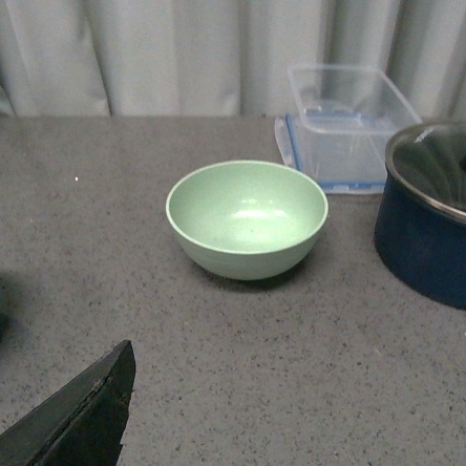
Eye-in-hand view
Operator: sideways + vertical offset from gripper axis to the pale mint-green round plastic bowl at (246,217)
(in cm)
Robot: left by 2.4, down by 10.1
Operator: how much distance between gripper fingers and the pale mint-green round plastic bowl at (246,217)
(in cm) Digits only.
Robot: 31.4
